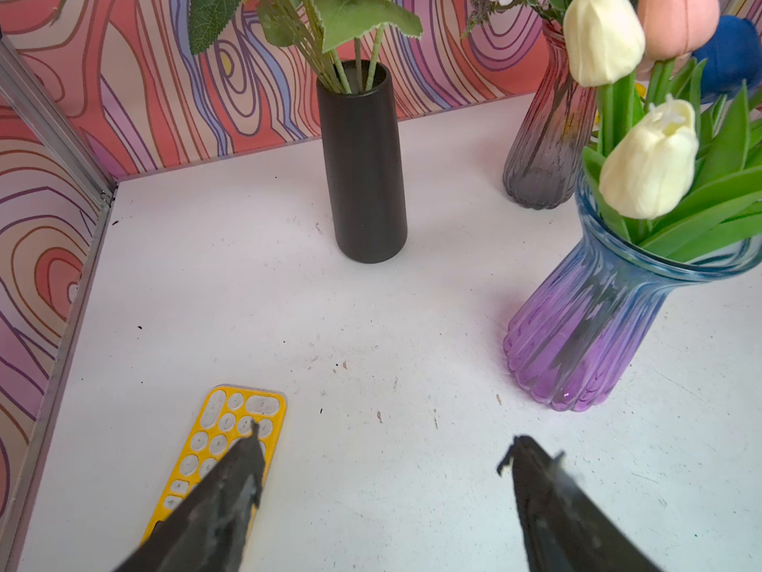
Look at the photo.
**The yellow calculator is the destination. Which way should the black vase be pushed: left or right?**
left

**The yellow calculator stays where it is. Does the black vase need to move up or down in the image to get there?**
down

